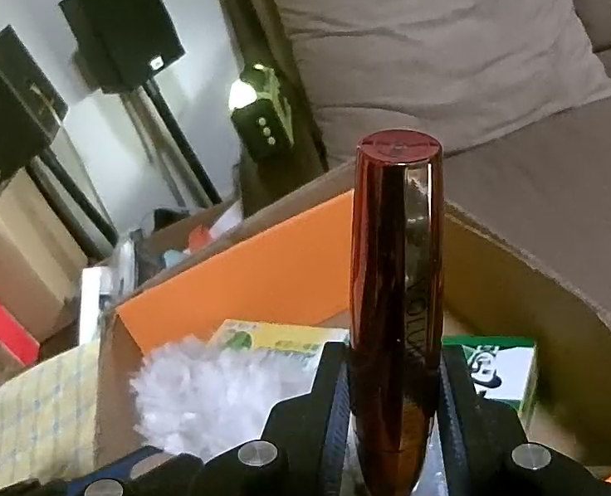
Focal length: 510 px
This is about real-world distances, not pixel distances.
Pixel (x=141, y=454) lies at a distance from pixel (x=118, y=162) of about 104.4 cm.
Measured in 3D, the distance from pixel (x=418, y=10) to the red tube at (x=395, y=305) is 77.1 cm.
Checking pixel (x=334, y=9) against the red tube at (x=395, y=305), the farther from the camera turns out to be pixel (x=334, y=9).
